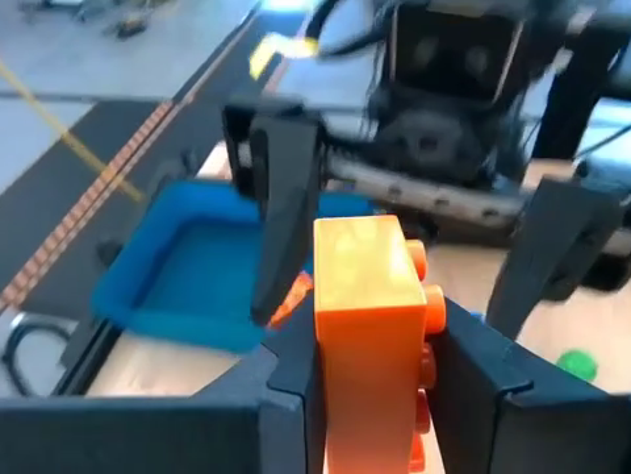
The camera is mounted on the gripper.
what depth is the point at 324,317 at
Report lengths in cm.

In camera coordinates, the point at 324,317 has a depth of 7.6 centimetres.

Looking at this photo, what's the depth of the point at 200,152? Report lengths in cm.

The camera is separated from the point at 200,152 by 228.1 centimetres.

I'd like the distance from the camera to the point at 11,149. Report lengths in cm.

Seen from the camera, the point at 11,149 lies at a depth of 241.6 centimetres.

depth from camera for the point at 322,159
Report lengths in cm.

From the lens, the point at 322,159 is about 17.6 centimetres away.

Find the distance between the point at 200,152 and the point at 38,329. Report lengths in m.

In the real scene, the point at 200,152 and the point at 38,329 are separated by 1.128 metres, point to point.

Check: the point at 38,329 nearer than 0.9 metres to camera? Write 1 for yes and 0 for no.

0

